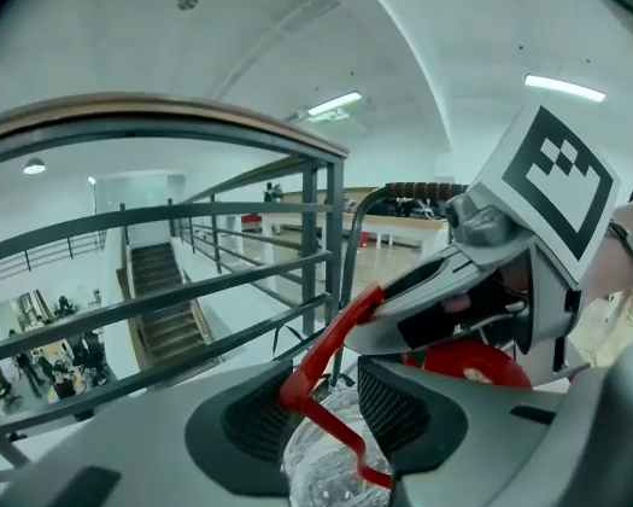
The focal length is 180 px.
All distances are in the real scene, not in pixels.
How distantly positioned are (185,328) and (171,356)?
70.6 centimetres

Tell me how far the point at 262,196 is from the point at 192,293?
20.626 feet

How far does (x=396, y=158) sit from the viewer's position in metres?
3.829

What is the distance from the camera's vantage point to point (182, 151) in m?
4.328

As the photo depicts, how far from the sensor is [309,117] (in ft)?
11.534

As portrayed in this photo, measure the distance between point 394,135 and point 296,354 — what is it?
480.3 cm

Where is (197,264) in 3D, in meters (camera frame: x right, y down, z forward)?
(-1.898, 0.156, 2.623)

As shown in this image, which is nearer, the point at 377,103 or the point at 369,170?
the point at 377,103

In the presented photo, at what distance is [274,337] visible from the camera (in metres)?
0.917

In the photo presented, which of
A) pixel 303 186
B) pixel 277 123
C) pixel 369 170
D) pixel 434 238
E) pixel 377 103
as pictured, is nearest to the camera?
pixel 277 123

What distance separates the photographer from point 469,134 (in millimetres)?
2638

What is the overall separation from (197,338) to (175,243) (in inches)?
96.89

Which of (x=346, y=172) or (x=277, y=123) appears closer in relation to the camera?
(x=277, y=123)

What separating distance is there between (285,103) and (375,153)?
2.487 meters

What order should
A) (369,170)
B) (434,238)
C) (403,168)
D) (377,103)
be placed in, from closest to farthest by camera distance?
(434,238) < (377,103) < (403,168) < (369,170)

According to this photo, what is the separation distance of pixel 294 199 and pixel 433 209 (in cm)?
562.0

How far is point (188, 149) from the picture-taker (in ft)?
14.467

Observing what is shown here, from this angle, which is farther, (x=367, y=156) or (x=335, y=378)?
(x=367, y=156)

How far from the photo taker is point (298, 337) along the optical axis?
89.5 centimetres

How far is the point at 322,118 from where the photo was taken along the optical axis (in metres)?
3.491

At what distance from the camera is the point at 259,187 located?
5985 mm

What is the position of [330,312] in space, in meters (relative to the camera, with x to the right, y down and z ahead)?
(0.062, 0.251, 0.755)

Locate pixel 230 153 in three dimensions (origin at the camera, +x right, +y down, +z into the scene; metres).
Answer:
(-2.743, -3.225, 5.267)
